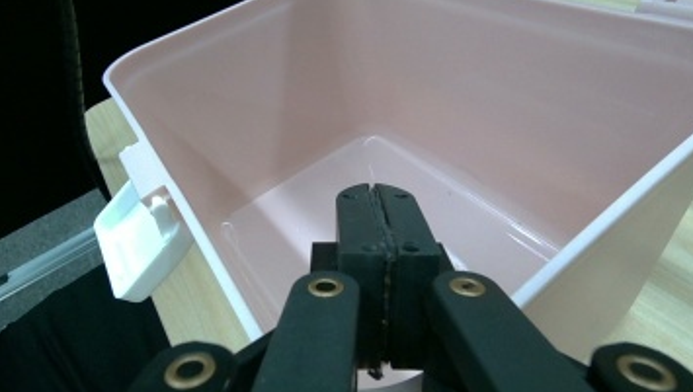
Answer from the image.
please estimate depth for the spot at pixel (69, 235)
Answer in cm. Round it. Estimated at 127 cm.
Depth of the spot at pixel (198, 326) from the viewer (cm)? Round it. That's 24 cm.
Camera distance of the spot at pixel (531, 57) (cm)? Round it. Somewhere near 19 cm.
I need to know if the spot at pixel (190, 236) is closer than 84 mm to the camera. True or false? False
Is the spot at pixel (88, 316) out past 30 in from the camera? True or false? False
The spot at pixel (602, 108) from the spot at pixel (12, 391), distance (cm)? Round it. Roughly 41 cm in a straight line.
